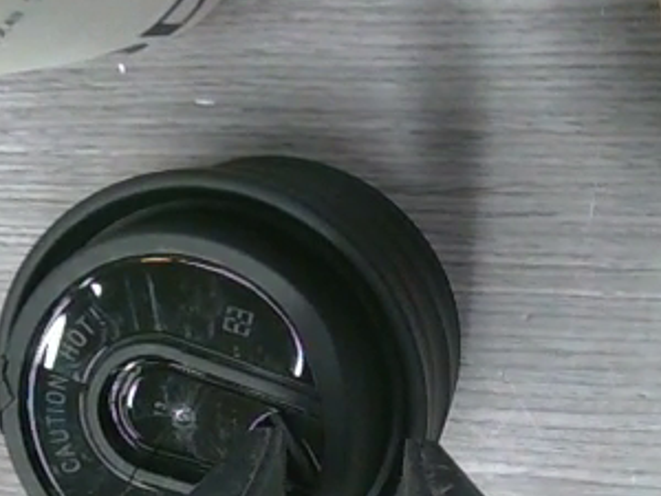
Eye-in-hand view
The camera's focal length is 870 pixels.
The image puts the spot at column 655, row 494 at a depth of 7.7 inches.
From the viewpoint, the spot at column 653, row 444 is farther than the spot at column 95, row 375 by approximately 1.4 inches.
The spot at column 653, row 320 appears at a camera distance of 7.5 inches.
